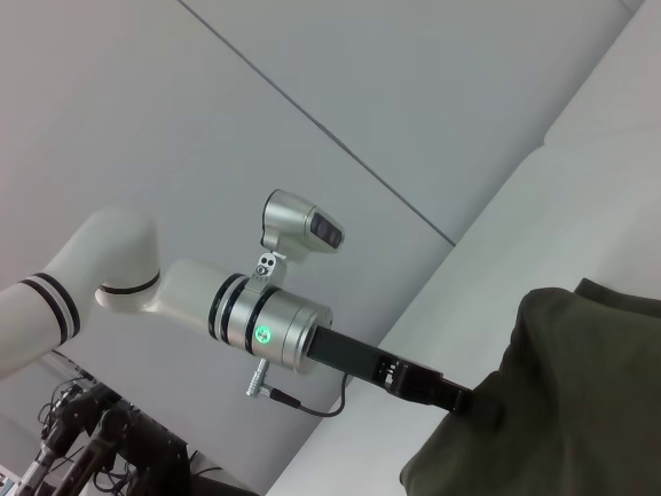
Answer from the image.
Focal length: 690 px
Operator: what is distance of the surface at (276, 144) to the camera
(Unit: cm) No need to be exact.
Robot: 84 centimeters.
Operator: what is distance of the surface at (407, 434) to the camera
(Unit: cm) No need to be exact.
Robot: 65 centimeters.
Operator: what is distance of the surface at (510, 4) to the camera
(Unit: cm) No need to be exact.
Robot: 88 centimeters.
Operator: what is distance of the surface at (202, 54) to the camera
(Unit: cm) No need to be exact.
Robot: 81 centimeters.
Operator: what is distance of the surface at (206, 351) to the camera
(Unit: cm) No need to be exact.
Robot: 83 centimeters.
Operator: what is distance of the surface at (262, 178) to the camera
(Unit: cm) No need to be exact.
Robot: 83 centimeters.
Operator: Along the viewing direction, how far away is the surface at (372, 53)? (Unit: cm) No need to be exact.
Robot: 85 centimeters.
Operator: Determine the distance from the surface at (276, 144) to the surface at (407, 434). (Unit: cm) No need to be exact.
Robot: 38 centimeters.
